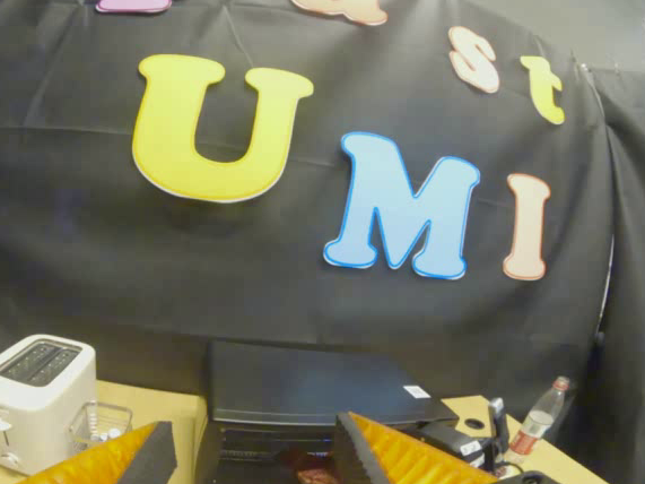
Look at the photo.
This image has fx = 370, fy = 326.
distance camera to the toaster at (32, 403) ... 27.3 centimetres
the electric oven at (299, 411) observed depth ... 39.1 centimetres
3D dist point (350, 234) to the toaster at (32, 403) ... 64.3 centimetres
viewer distance to point (10, 224) ... 51.5 centimetres
Euclidean the electric oven at (299, 411)–point (303, 156) ... 52.1 centimetres
point (208, 304) range from camera ... 66.4 centimetres
point (10, 224) to point (208, 304) dist ... 45.5 centimetres
